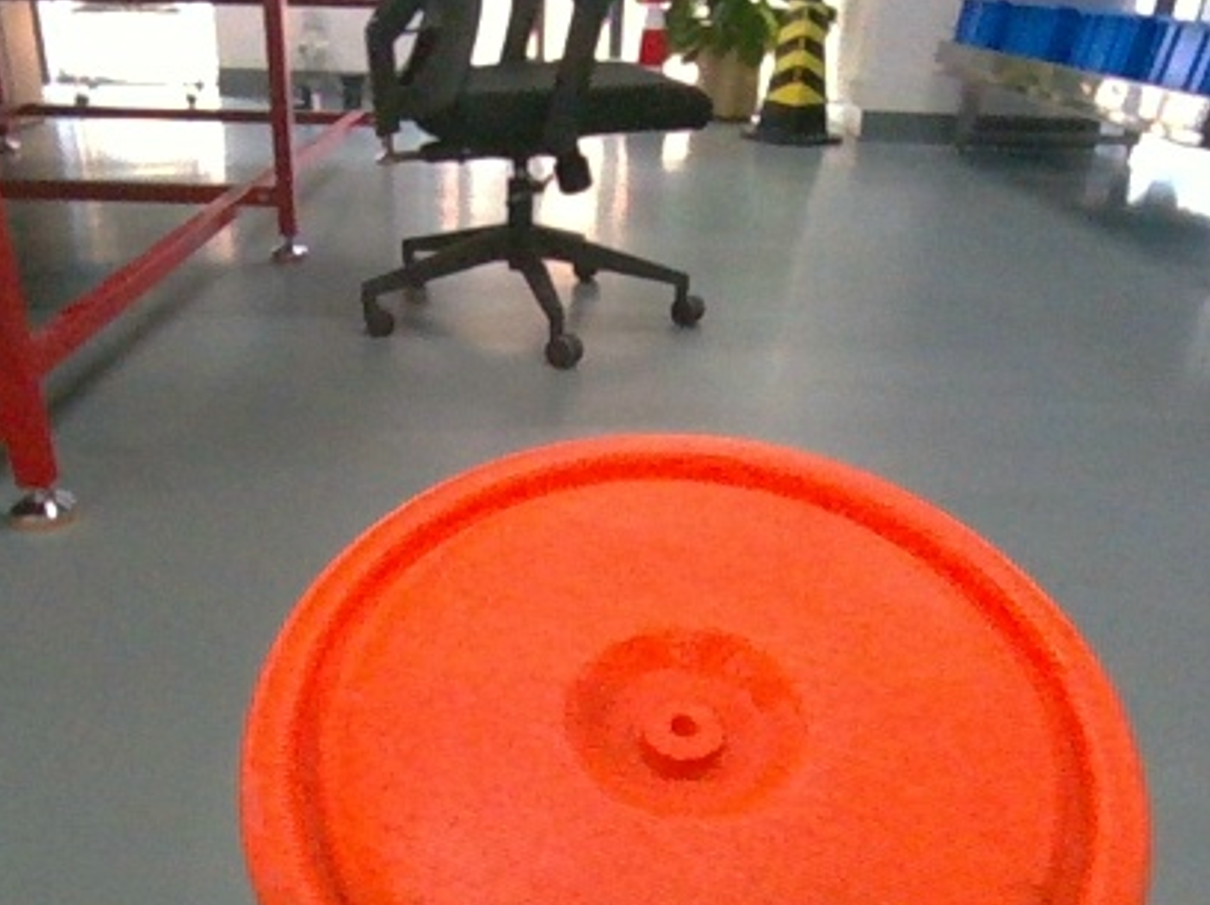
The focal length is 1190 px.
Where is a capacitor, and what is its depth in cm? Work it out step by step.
Pixel: (699, 817)
Edge pixels: (249, 875), (1149, 875)
Size in the image = 1149 - 249 = 900 px
True size: about 4.7 cm
Depth = focal length * true size / size in the image = 1190 * 4.7 / 900 = 6.2 cm
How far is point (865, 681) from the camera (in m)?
0.066
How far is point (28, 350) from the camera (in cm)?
138.3
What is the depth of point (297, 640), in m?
0.068
